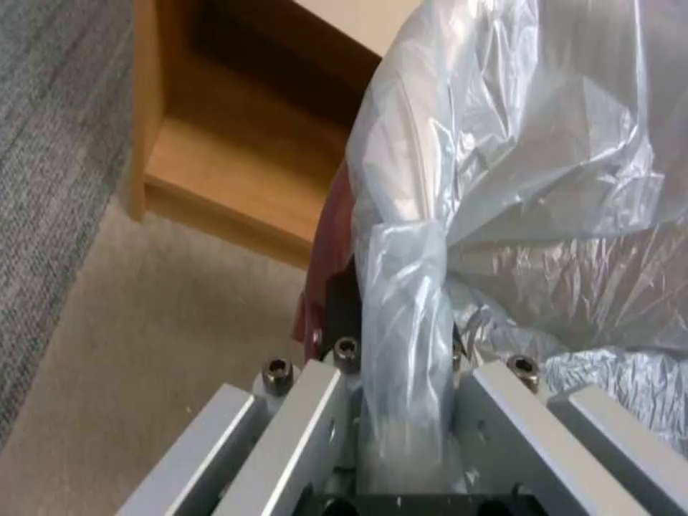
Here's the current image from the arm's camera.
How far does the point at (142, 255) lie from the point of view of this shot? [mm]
Looks like 403 millimeters.
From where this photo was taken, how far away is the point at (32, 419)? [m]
0.305 meters or so.
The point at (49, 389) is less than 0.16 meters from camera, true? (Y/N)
N
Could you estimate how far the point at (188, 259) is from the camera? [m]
I'd say 0.426 meters.
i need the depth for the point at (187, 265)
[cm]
About 42.3 centimeters.
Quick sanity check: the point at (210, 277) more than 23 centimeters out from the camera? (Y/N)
Y
